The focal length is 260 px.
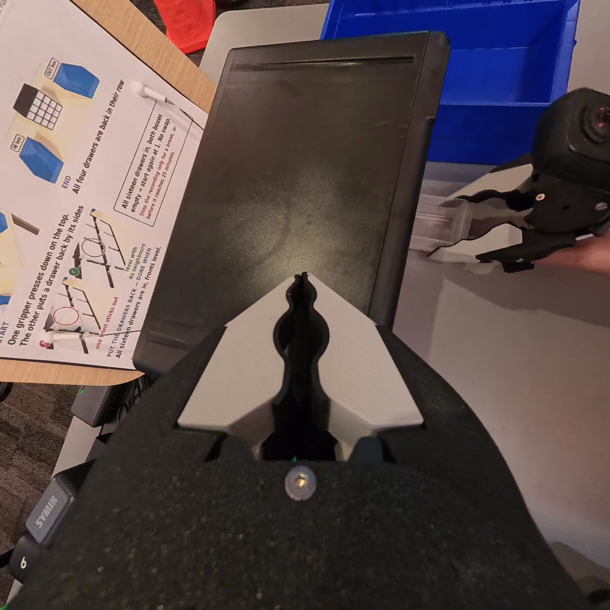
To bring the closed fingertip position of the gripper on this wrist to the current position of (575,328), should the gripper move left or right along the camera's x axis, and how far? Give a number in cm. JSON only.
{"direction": "right", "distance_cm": 31.4}

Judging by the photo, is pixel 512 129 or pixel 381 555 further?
pixel 512 129

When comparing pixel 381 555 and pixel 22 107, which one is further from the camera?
pixel 22 107

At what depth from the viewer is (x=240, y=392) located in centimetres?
7.2

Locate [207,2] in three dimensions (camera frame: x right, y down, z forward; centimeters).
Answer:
(-52.4, -162.8, 137.7)

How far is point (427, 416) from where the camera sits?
0.217 feet

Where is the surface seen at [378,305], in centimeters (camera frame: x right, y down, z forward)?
(4.1, 0.0, 14.2)

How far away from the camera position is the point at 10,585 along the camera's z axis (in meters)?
1.134

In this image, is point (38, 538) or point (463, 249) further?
point (38, 538)

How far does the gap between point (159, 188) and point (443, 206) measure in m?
0.335

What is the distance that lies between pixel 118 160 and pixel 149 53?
0.358 ft

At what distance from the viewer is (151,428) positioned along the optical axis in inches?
2.47

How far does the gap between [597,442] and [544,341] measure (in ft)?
0.373

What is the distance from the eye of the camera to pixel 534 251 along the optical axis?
223mm

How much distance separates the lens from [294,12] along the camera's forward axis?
472 mm

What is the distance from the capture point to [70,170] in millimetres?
214

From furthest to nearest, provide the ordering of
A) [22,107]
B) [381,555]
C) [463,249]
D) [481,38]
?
[481,38], [463,249], [22,107], [381,555]

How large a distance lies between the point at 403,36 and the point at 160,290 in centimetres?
23.2

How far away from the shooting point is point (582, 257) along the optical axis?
0.744ft

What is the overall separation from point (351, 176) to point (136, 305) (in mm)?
232

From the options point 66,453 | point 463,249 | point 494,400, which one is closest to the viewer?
point 463,249

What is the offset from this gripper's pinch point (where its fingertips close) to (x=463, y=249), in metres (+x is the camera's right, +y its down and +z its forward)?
(0.173, -0.046, 0.126)

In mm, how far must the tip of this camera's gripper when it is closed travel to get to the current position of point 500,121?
306

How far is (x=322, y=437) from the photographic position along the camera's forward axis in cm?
14.0

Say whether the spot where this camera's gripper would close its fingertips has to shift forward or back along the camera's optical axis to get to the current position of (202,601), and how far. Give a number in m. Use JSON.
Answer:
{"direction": "back", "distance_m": 0.116}

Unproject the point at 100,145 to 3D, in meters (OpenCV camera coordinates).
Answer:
(-0.179, -0.141, 0.225)

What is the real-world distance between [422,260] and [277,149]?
10.00 inches
